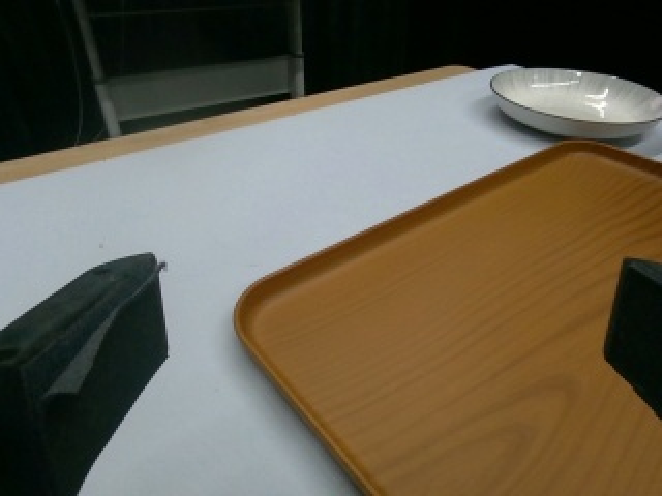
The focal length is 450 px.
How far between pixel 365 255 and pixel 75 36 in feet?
5.09

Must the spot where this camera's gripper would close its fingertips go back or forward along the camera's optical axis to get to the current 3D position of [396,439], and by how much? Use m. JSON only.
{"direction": "forward", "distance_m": 0.073}

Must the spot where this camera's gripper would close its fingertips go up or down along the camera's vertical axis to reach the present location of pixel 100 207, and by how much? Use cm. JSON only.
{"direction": "up", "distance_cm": 3.8}

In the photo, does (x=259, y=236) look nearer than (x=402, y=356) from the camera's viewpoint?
No

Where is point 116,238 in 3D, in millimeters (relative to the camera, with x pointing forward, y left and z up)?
(304, 144, 6)

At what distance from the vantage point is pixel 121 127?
1.63m

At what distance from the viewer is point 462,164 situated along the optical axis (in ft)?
1.32

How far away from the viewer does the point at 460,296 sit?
257mm

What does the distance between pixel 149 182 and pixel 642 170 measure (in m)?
0.42

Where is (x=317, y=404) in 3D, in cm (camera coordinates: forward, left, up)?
(19.9, 0.6, -6.9)

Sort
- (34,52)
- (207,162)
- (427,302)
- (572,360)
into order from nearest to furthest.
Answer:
(572,360) → (427,302) → (207,162) → (34,52)

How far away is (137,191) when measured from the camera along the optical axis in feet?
1.17

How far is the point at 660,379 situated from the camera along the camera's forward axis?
0.08 meters

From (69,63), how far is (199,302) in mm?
1543

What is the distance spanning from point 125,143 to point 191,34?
1.33 meters

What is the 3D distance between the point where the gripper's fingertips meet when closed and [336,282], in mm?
154

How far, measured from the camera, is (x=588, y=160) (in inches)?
15.89

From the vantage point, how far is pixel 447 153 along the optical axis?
42.1 cm

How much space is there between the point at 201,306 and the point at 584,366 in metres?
0.20

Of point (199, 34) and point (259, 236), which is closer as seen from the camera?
point (259, 236)

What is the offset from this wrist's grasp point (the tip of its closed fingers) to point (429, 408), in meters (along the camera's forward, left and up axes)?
(0.085, -0.032, -0.064)

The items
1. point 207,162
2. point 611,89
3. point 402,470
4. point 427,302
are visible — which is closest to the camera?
point 402,470

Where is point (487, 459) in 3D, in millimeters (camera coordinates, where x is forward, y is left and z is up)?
(179, -63, -86)

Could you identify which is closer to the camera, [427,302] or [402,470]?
[402,470]

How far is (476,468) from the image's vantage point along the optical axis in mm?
176

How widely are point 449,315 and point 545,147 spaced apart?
0.28m

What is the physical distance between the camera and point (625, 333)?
0.272 ft
